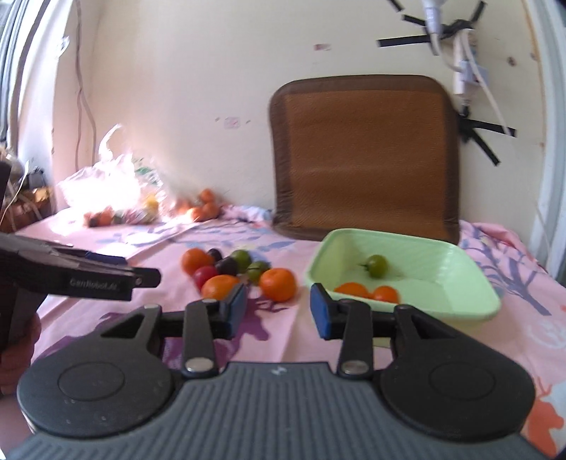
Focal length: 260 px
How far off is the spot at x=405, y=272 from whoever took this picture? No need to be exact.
29 centimeters
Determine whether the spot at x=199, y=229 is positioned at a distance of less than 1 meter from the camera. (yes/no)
yes
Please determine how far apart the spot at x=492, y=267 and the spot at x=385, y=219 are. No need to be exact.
23 centimeters
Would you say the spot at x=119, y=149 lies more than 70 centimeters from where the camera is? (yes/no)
no
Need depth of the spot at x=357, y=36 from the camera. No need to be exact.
41 centimeters
